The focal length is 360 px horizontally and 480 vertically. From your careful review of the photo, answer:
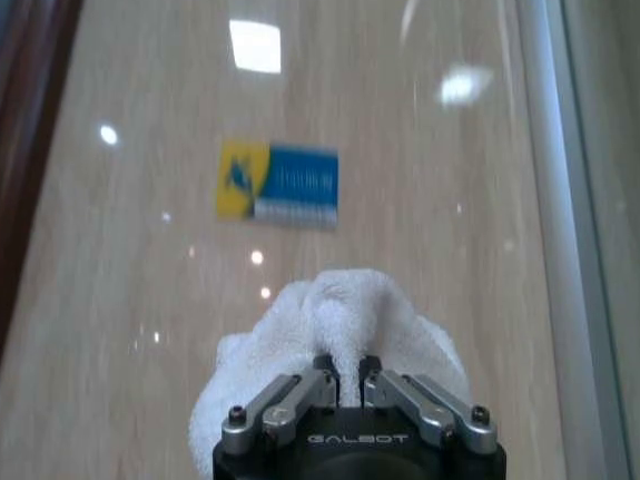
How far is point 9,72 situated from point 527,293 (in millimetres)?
548

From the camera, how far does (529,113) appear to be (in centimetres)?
42.0

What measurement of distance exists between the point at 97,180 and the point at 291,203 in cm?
19.7

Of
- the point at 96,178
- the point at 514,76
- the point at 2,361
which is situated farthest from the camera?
the point at 514,76

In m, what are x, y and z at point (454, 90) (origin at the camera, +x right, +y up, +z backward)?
(0.159, 0.132, -0.423)

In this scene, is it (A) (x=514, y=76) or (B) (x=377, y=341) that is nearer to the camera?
(B) (x=377, y=341)

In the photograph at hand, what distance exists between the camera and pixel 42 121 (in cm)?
36.7

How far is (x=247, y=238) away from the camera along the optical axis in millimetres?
364

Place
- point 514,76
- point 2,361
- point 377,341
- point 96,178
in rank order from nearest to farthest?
point 377,341 → point 2,361 → point 96,178 → point 514,76

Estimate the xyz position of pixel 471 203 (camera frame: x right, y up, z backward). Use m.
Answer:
(0.166, 0.030, -0.392)

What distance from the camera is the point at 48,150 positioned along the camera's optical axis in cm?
37.1

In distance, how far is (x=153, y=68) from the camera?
40.4 centimetres

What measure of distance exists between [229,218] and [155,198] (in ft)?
0.25

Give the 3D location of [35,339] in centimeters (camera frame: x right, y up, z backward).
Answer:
(-25.9, -6.8, -33.1)

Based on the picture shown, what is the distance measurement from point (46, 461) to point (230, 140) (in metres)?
0.27

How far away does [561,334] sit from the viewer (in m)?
0.36

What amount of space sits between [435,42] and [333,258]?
0.24m

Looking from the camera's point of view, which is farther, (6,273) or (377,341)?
(6,273)

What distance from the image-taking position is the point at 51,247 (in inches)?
13.82

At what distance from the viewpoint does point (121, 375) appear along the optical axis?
12.93 inches

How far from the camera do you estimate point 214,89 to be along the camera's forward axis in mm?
403

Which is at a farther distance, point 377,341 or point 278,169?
point 278,169

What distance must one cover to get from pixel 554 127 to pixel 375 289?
317 millimetres
